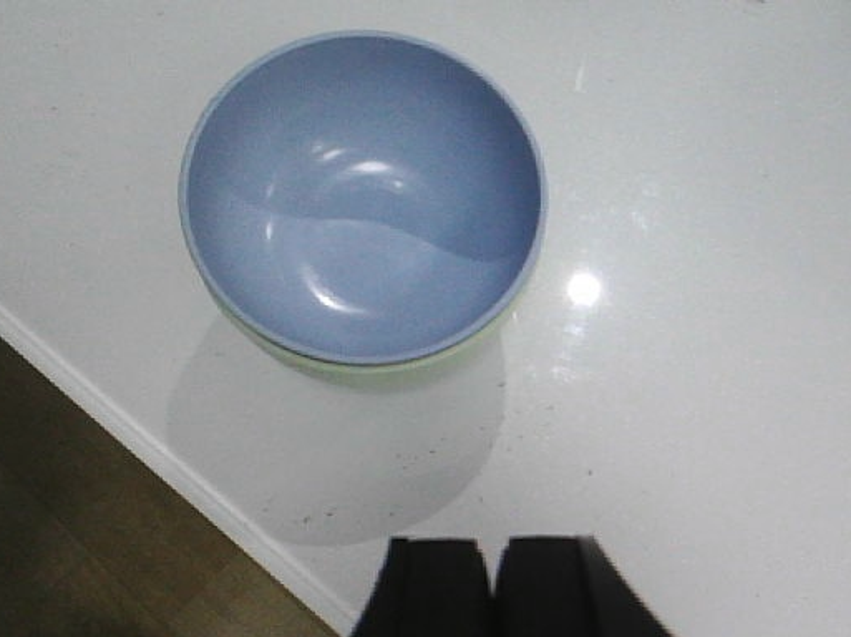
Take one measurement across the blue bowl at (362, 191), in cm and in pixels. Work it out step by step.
Real size: about 13.5 cm
Edges: (179, 199), (543, 199)
Apparent size = 543 - 179 = 364 px
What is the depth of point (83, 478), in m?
1.116
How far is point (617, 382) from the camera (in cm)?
35.8
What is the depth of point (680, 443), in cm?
34.7
